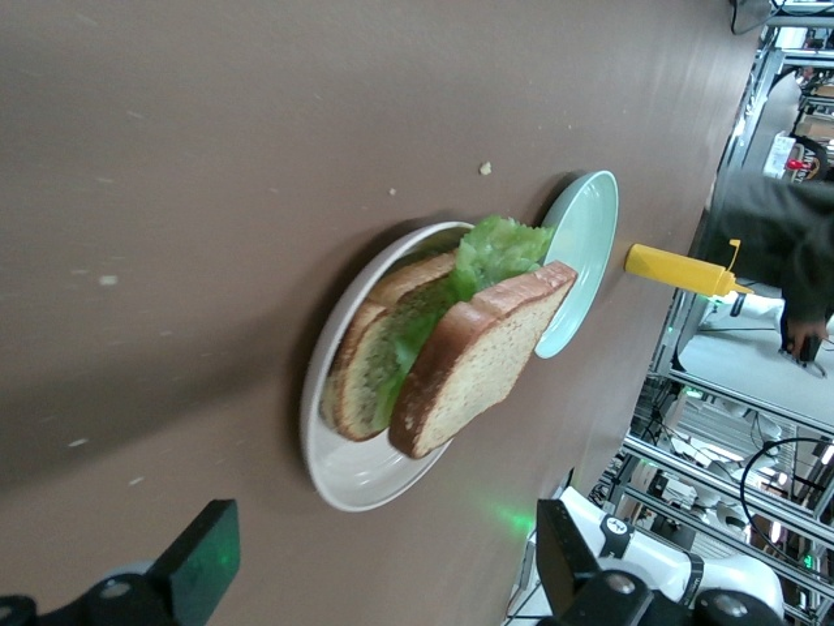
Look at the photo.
Q: Give the along-axis distance from the fingertip plane to the plate located at (356,472).
A: 16.9 centimeters in the pointing direction.
Q: If we only count the gripper's forward direction, how far is the sandwich located at (458,354) from the fingertips?
A: 8.0 centimeters in the pointing direction.
Q: The sandwich located at (458,354) - up or down from the gripper's centerline in the wrist image?
A: Head up to aim at the sandwich located at (458,354).
Q: Is the gripper lined up with the plate located at (356,472) to within 3 centimeters? True or false?
A: False
Q: How much left-right adjustment before the fingers are lined up with the sandwich located at (458,354)?
A: That's 2.8 centimeters right.
